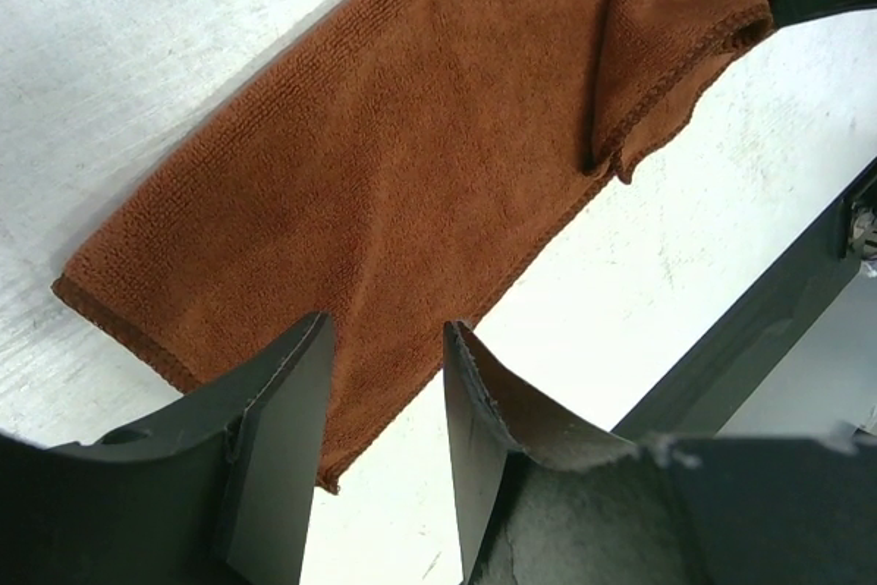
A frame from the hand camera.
**How far does the hand have to reach forward to get level with the brown towel @ <389, 173>? In centimeters, please.**
7.3 centimeters

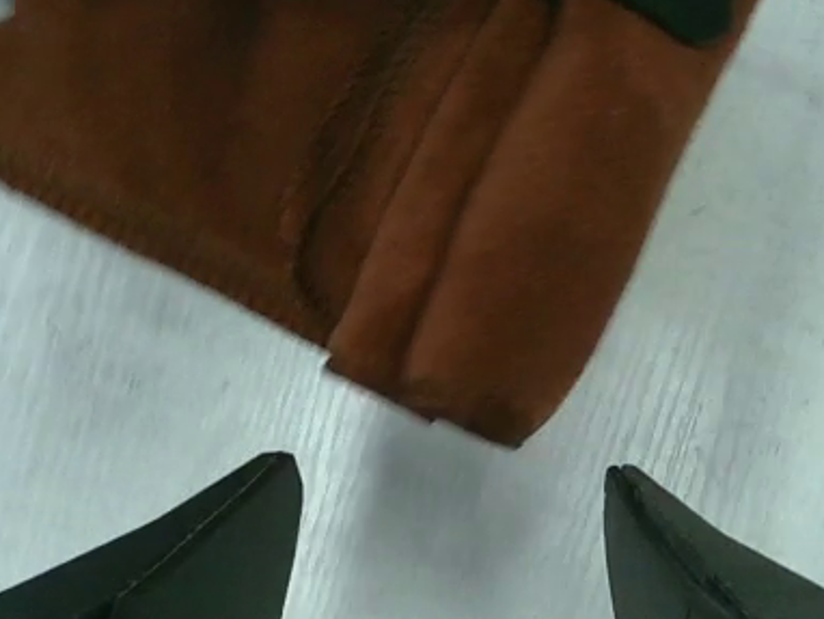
**How far does the hand have to reach forward to get level with the brown towel @ <410, 158>? In centimeters, please.**
9.8 centimeters

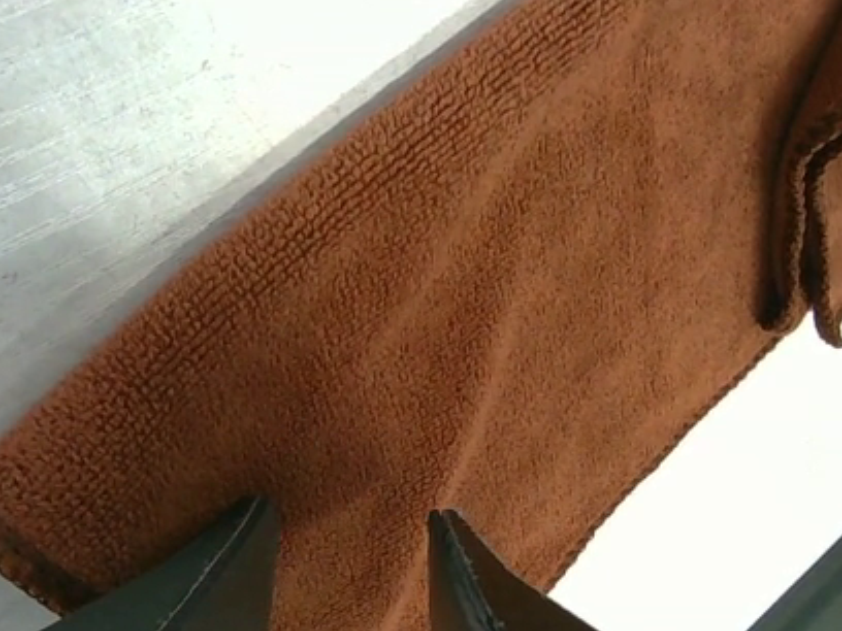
**How far does the hand have to reach forward to get level with the brown towel @ <702, 141>? In centimeters, please.**
8.2 centimeters

